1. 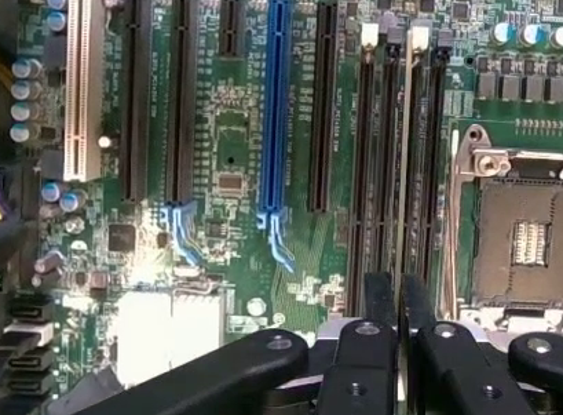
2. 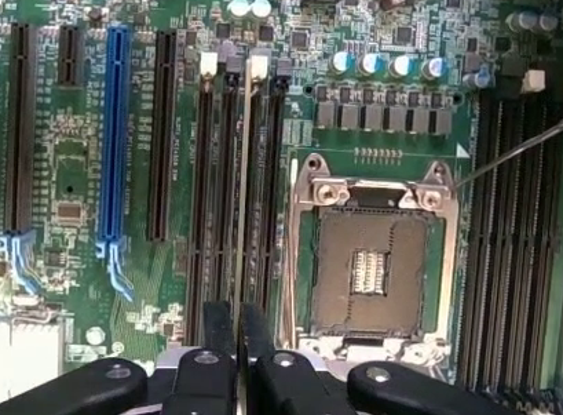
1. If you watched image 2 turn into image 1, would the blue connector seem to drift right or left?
Right.
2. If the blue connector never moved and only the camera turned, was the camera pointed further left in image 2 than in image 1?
No.
